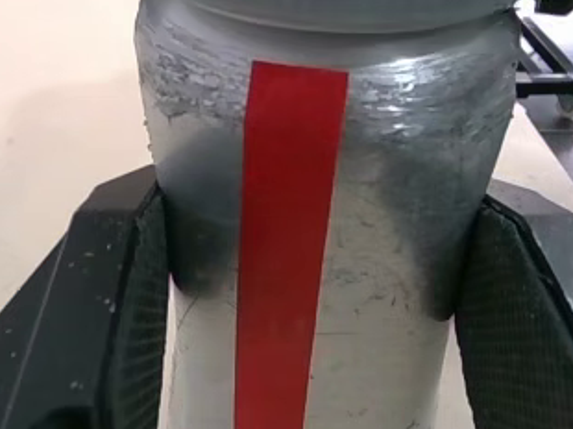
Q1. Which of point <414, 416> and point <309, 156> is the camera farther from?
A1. point <414, 416>

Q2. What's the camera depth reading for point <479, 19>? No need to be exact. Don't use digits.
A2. seven centimetres

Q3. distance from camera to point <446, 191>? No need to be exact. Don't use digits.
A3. eight centimetres

